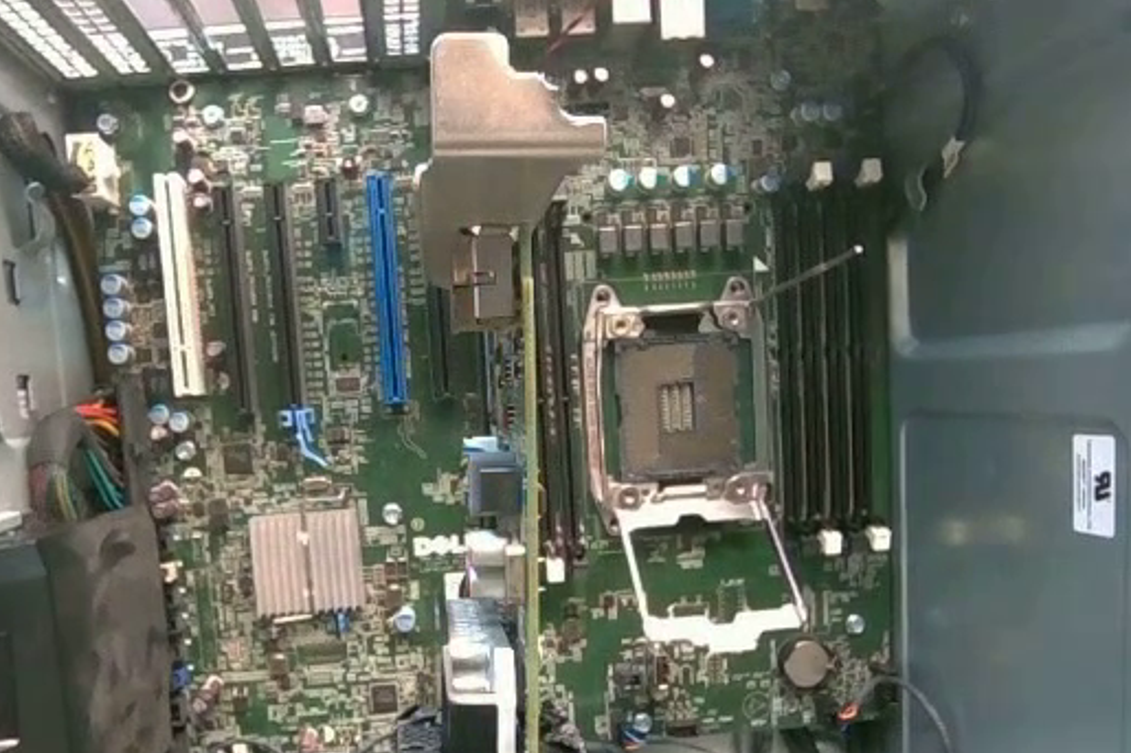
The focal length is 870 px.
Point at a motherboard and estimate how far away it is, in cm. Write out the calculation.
Pixel: (330, 431)
Endpoints: (153, 445), (884, 343)
Size in pixels = sqrt((884 - 153)^2 + (445 - 343)^2) = 738 px
Actual size: about 30.5 cm
Distance = focal length * actual size / size in pixels = 870 * 30.5 / 738 = 36.0 cm
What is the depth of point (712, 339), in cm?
35.6
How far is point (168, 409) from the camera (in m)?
0.35
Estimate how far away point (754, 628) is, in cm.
31.9
